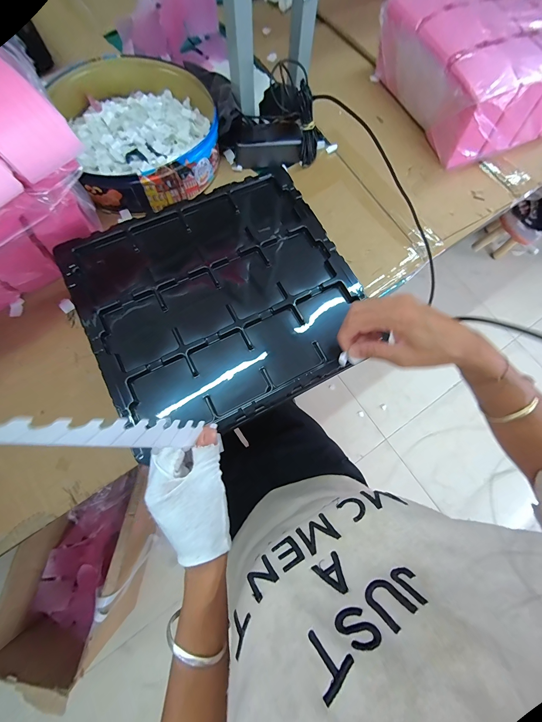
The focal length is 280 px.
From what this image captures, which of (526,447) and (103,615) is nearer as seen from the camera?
(526,447)

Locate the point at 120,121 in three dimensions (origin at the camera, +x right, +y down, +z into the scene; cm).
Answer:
(-28.6, -45.5, 53.8)

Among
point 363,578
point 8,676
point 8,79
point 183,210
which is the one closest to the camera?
point 363,578

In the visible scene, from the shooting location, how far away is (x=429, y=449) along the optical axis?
1.14 meters

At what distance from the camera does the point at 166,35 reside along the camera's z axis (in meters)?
0.60

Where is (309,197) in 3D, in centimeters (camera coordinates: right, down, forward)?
(7.4, -31.9, 55.3)

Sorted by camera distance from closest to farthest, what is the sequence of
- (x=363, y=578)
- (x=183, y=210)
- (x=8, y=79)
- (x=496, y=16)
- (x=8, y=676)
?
(x=363, y=578) < (x=8, y=79) < (x=183, y=210) < (x=496, y=16) < (x=8, y=676)

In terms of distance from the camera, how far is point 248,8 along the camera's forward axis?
1.316 ft

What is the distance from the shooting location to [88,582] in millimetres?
775

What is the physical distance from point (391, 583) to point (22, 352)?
1.875 feet

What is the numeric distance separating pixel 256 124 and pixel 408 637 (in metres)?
0.73

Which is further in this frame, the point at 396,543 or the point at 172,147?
the point at 172,147

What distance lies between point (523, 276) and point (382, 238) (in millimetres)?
1271

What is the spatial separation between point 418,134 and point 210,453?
73.8cm

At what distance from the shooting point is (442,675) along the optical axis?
0.16 meters

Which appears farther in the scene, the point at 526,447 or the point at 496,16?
the point at 496,16

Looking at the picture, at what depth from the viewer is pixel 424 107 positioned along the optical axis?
55.3 centimetres

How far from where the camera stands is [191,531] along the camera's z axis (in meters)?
0.26

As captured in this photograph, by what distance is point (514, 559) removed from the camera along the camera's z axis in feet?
0.68

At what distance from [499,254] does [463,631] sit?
169.8 centimetres

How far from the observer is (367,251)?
53.0 centimetres

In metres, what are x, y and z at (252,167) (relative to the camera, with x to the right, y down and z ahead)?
(-0.038, -0.393, 0.578)

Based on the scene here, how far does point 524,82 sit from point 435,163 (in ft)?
0.48
